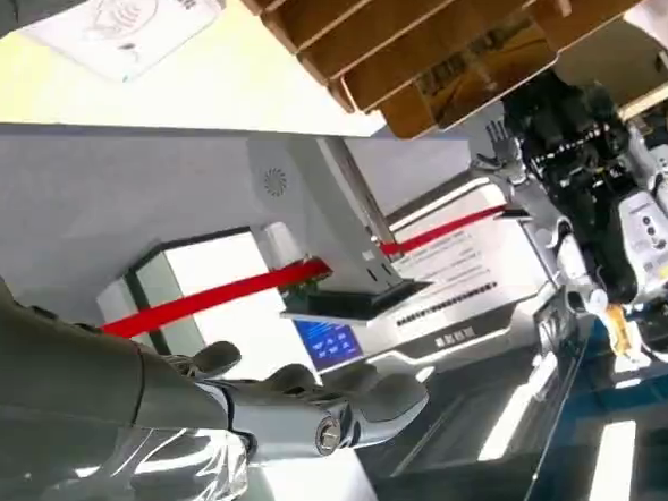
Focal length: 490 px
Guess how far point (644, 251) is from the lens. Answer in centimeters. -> It's about 190.0 cm away.
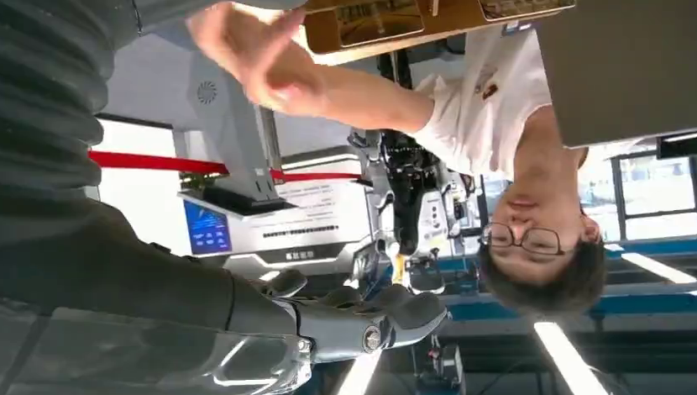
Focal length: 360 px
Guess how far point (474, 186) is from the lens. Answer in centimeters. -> It's about 469.3 cm away.
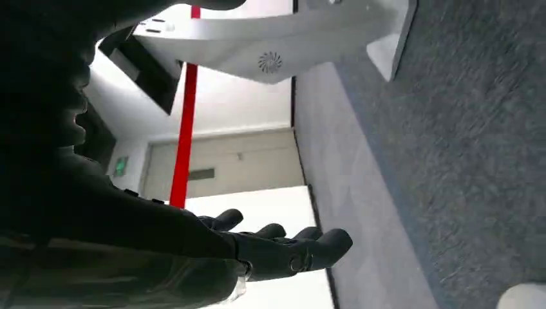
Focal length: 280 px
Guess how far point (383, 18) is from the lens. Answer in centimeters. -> It's about 99.8 cm away.
